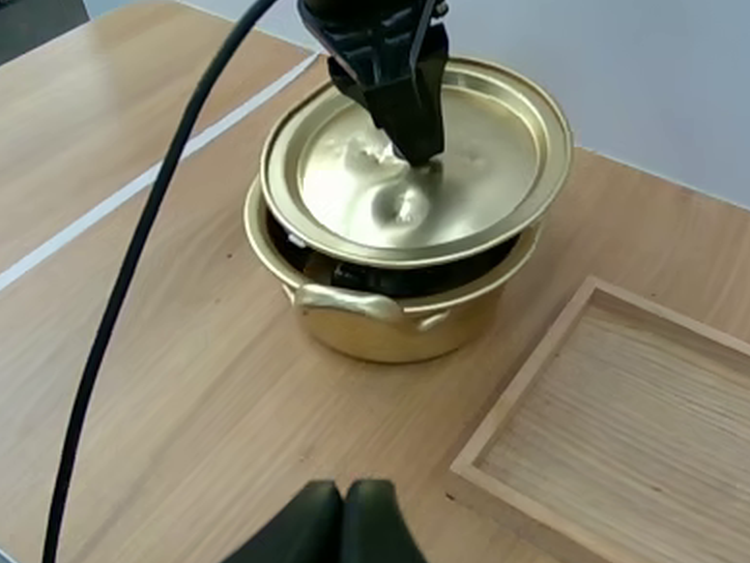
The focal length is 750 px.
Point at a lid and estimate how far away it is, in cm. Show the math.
Pixel: (339, 186)
Edges: (264, 197), (571, 136)
Size in the image = √((571 - 264)² + (197 - 136)²) = 313 px
Actual size ≈ 16.9 cm
Distance from the camera = focal length · actual size / size in the image = 750 · 16.9 / 313 = 40.5 cm
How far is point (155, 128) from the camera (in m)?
0.583
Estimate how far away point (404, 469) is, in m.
0.386
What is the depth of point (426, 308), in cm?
36.9
